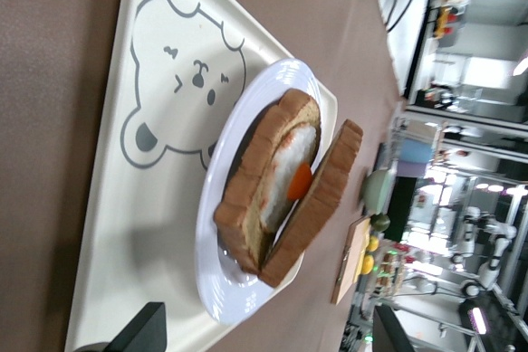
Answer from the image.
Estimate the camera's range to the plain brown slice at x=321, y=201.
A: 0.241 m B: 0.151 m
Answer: A
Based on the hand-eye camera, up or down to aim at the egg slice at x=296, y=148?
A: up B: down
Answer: A
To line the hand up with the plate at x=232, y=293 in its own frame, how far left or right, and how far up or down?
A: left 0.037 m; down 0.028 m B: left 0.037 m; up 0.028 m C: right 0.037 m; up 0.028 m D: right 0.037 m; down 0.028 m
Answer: A
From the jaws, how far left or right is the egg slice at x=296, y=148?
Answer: right 0.013 m
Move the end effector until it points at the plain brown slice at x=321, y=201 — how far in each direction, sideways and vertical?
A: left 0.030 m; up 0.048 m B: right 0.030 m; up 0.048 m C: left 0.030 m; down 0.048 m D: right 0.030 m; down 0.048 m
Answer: B
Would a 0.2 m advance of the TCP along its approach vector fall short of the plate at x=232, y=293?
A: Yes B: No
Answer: B
